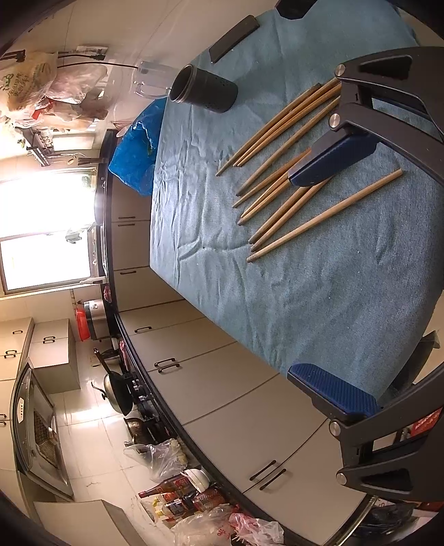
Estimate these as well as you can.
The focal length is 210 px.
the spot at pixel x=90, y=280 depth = 63.5 in
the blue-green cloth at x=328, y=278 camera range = 8.3 in
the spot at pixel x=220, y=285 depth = 14.8 in
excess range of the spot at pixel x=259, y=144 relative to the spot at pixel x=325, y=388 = 7.1 in
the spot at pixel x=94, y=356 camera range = 64.7 in
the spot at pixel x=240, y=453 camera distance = 23.0 in
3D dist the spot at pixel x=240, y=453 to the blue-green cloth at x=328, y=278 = 30.4 in
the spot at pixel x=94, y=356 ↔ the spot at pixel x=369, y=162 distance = 89.8 in
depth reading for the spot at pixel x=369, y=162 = 5.9 in
